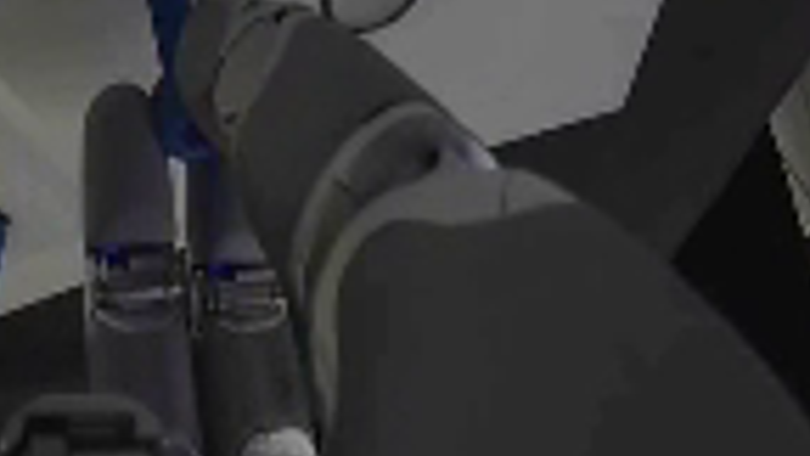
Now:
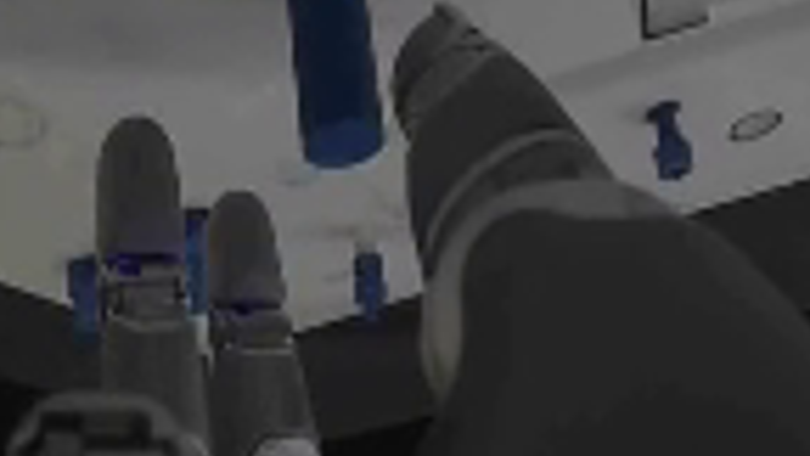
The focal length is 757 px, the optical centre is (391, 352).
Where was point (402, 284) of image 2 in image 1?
out of view
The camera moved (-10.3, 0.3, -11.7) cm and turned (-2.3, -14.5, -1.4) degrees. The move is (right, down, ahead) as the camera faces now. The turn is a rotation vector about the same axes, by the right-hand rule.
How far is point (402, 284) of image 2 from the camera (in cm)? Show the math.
Same point in image 1: out of view, so can't triangulate
Depth ≈ 38.7 cm
